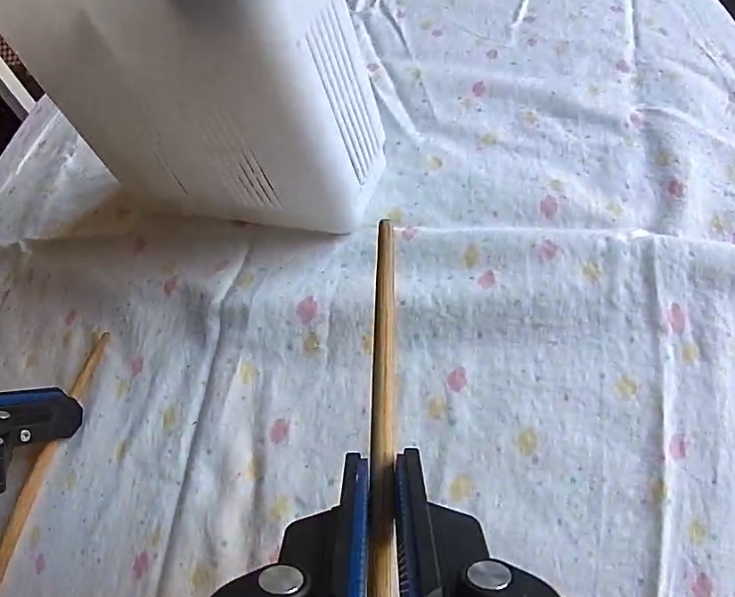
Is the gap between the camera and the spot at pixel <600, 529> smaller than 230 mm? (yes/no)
yes
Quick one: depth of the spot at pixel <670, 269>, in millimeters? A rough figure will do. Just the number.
192
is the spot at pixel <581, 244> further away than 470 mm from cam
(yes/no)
no
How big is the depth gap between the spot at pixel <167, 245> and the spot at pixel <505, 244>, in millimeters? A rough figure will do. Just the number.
51
